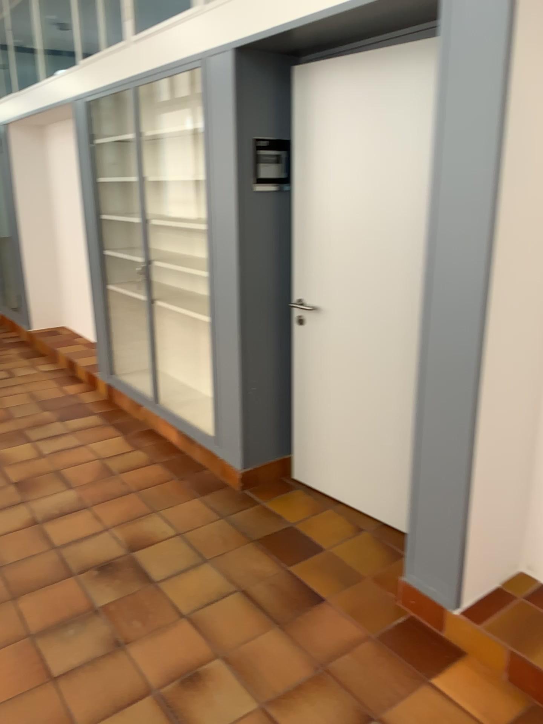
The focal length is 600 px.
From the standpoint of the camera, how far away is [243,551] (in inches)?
106

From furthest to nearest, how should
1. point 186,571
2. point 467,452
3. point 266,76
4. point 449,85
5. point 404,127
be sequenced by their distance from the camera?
point 266,76 → point 186,571 → point 404,127 → point 467,452 → point 449,85

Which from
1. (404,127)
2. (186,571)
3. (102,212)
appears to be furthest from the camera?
(102,212)

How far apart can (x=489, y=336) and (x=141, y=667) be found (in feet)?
5.28

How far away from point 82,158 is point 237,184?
75.0 inches

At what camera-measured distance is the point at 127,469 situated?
3441 mm

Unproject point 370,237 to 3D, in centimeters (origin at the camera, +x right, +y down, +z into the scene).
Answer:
(43, -51, 260)

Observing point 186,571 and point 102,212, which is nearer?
point 186,571

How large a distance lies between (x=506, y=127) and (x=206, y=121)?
1.51 metres

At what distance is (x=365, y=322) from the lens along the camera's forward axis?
271 centimetres

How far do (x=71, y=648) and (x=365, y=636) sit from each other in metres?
1.05

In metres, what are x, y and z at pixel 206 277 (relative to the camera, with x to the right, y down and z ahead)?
(-0.33, -0.39, 3.06)

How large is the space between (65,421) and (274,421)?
1.69 metres

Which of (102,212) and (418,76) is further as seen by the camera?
(102,212)

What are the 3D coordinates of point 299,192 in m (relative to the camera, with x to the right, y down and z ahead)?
(0.14, -0.77, 2.85)

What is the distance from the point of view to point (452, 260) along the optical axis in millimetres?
1864

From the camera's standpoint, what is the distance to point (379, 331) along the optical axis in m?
2.67

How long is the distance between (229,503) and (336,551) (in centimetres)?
67

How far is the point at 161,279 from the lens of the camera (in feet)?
14.0

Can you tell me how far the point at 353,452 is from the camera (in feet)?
9.60

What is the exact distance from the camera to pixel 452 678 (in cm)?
197

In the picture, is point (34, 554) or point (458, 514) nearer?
point (458, 514)

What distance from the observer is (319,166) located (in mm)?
2734
